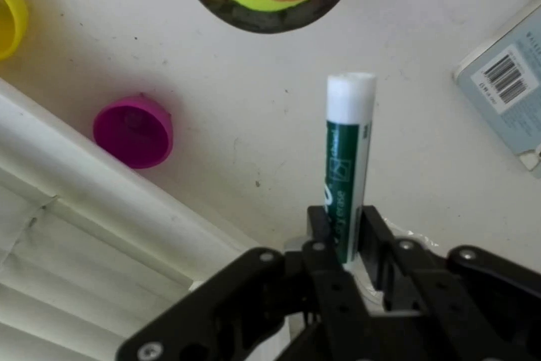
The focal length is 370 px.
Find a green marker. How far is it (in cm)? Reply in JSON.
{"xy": [342, 175], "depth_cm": 14.7}
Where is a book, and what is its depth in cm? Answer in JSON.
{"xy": [505, 95], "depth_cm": 31.0}
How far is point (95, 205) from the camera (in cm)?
27.3
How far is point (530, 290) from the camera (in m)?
0.101
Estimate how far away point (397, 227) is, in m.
0.414
